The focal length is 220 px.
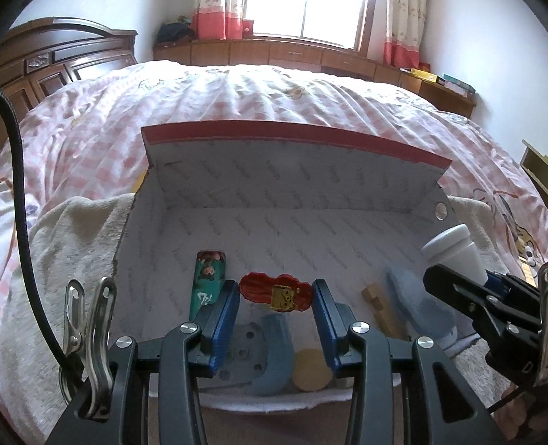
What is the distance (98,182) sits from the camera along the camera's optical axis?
0.732 feet

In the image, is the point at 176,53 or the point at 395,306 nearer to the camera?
the point at 395,306

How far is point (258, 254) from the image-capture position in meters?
0.182

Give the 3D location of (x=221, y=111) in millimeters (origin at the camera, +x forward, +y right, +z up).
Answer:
(320, -83, 178)

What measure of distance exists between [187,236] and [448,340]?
0.807 feet

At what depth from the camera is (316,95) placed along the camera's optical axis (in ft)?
1.304

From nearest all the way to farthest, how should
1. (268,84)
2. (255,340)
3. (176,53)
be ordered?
(255,340) → (268,84) → (176,53)

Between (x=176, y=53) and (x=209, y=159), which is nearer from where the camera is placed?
(x=209, y=159)

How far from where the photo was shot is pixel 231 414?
0.106 m

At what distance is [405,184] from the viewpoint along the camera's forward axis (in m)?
0.195

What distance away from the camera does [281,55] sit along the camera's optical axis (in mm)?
1729

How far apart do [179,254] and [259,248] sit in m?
0.068

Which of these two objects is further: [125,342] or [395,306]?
[395,306]

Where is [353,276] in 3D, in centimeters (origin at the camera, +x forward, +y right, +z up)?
(17.7, 6.7, -4.5)

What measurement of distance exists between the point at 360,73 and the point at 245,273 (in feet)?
8.283

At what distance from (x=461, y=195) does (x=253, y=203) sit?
0.345 meters

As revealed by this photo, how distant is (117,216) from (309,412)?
0.800 feet

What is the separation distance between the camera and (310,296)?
0.113m

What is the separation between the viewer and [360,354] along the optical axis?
6.5 cm

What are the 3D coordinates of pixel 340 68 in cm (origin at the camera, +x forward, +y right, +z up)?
(182.6, 67.8, 159.7)

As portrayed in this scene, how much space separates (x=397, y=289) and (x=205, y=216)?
7.03 inches

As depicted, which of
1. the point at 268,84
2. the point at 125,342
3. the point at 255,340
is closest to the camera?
the point at 125,342

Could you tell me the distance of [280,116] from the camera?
331 millimetres
